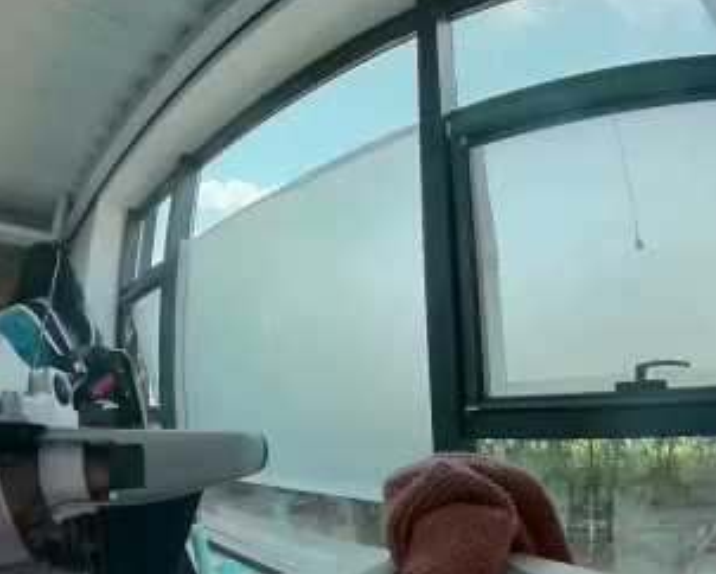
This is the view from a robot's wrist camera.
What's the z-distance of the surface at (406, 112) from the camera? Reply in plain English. Looks like 1.26 meters.
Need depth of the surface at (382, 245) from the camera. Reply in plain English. 1.18 meters or so.
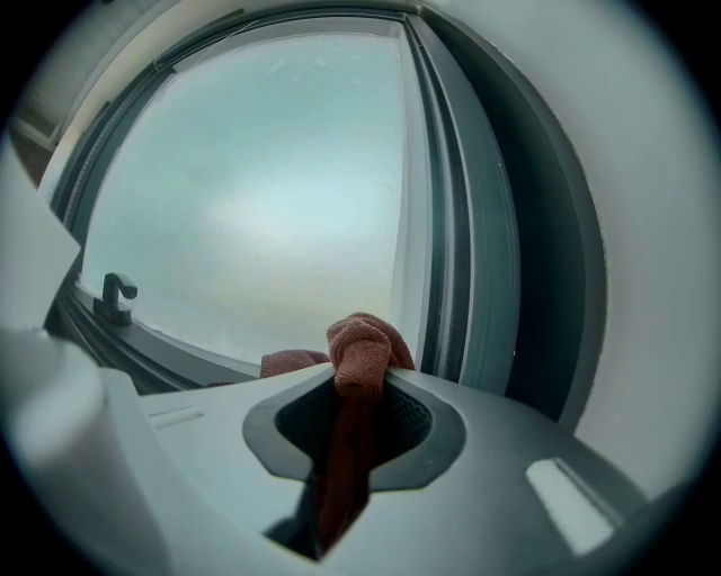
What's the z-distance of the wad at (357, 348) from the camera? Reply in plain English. Looks like 0.09 meters.
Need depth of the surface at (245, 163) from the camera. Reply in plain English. 0.15 meters or so.
